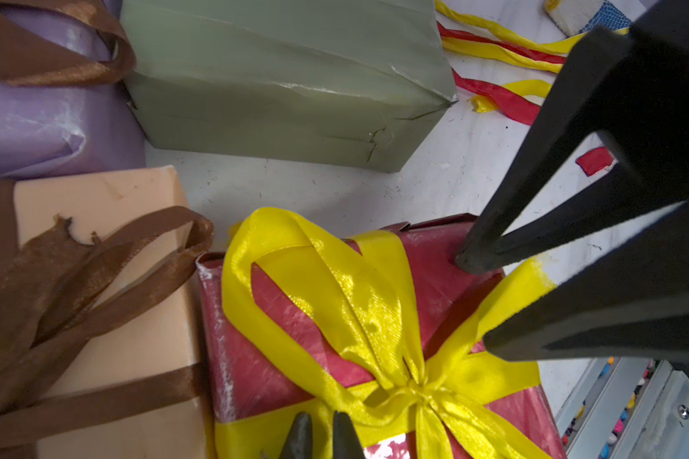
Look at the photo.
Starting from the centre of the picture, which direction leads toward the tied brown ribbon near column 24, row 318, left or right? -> Left
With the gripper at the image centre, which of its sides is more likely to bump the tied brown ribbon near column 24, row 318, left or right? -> Left
